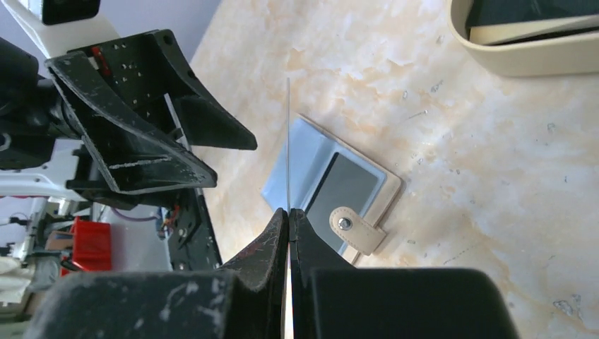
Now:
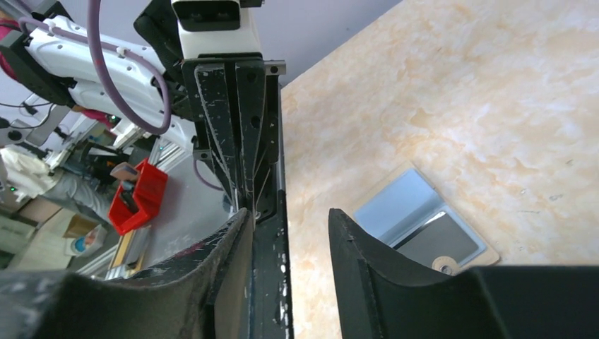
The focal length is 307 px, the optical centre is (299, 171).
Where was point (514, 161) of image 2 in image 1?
[388, 64]
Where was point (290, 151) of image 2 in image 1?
[198, 150]
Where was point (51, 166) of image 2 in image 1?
[20, 258]
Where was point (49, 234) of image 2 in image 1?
hidden
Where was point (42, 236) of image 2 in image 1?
hidden
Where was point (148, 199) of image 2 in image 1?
[91, 258]
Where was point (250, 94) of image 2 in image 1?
moved
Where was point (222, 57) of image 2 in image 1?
moved
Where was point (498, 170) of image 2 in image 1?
[376, 82]
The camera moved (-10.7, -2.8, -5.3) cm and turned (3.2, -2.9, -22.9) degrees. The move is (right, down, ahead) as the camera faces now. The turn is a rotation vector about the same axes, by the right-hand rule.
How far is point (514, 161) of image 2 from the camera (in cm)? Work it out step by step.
In image 1: (388, 64)
Lens distortion: small
With the camera's turn undone = (388, 64) rotated by (-3.2, 2.9, 22.9) degrees = (435, 127)
Disparity in x = 435 - 514 = -79 px
Pixels from centre = 435 - 299 = 136 px
Depth = (focal length * move right - pixels from centre * move ahead) / disparity = (307 * (-10.7) - 136 * (-5.3)) / (-79) = (-3284.9 - (-720.8)) / (-79) = -2564.1 / (-79) = 32.5 cm
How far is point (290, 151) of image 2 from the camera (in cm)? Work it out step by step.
In image 1: (198, 150)
Lens distortion: small
With the camera's turn undone = (198, 150) rotated by (-3.2, 2.9, 22.9) degrees = (227, 133)
Disparity in x = 227 - 290 = -63 px
Pixels from centre = 227 - 299 = -72 px
Depth = (focal length * move right - pixels from centre * move ahead) / disparity = (307 * (-10.7) - (-72) * (-5.3)) / (-63) = (-3284.9 - 381.6) / (-63) = -3666.5 / (-63) = 58.2 cm
